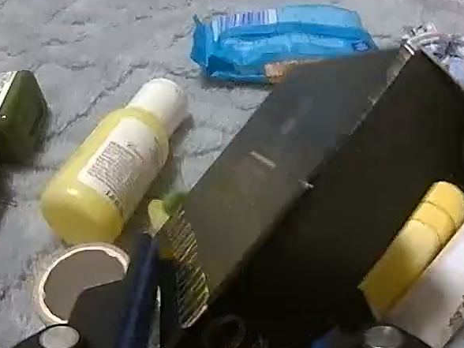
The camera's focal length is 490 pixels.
(1) The yellow bottle stays put; if you carried the black carton seen at (318, 185) there, would you move it right or left across the image?
Solution: left
(2) Relative to where the yellow bottle is, is the black carton seen at (318, 185) farther from the lens or closer to it?
Solution: closer
(3) Would the yellow bottle be too wide to fit between fingers spread 2 cm apart?
Solution: Yes
